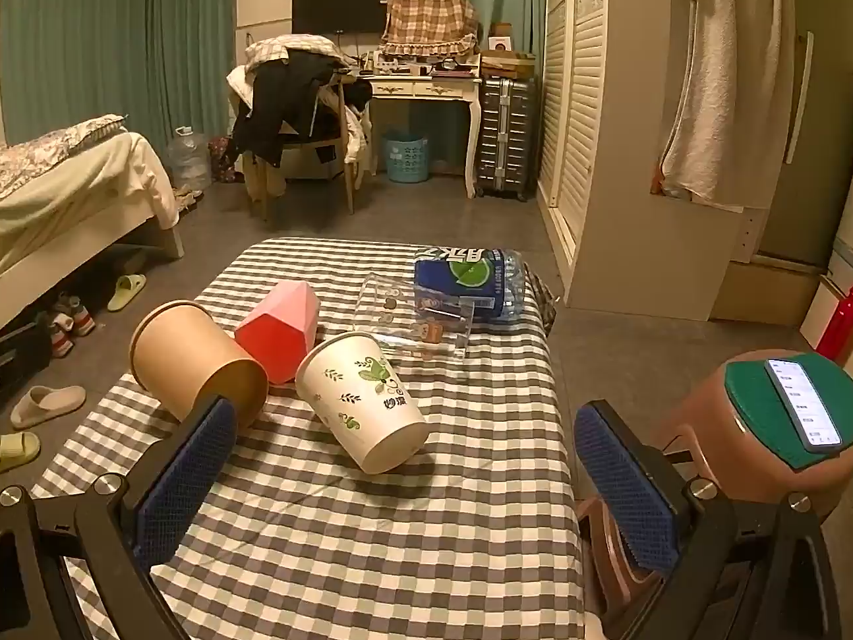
(1) How much is the width of the white paper cup located at (365, 400)? Use cm. A rough figure will do. Write numbers in words.
Solution: Six centimetres.
(2) longest dimension the white paper cup located at (365, 400)
Use cm. A rough figure will do. Write numbers in words.
Solution: Ten centimetres.
(3) Tell me the distance from the camera to the white paper cup located at (365, 400). Use cm. A rough figure will do. Write numbers in words.
Solution: Twenty-four centimetres.
